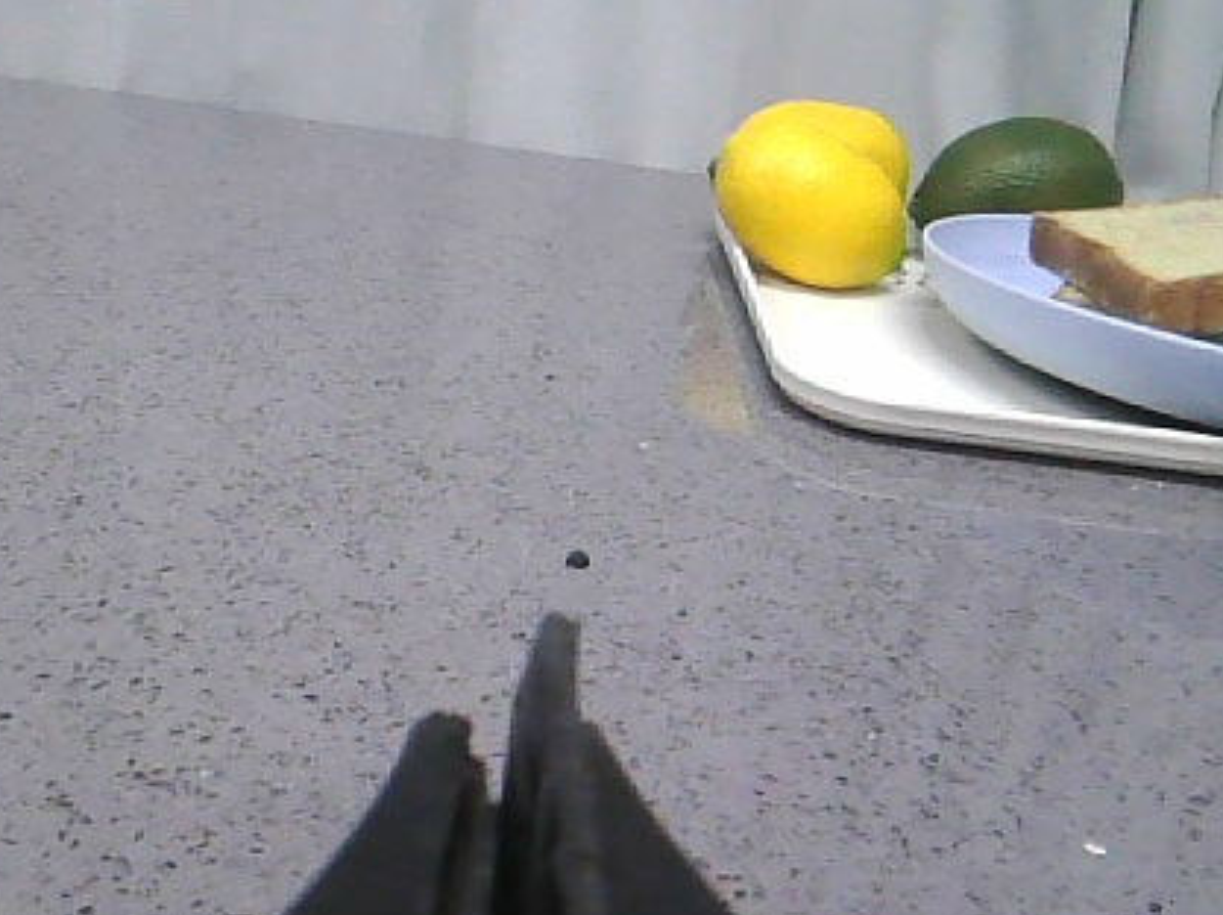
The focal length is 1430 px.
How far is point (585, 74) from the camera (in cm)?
74.9
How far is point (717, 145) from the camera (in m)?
0.764
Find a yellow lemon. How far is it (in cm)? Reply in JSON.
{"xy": [808, 200], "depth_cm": 54.6}
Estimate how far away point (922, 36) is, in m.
0.738
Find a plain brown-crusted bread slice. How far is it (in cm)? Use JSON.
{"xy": [1218, 265], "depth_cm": 45.0}
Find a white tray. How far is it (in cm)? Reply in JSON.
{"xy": [881, 362], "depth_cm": 49.9}
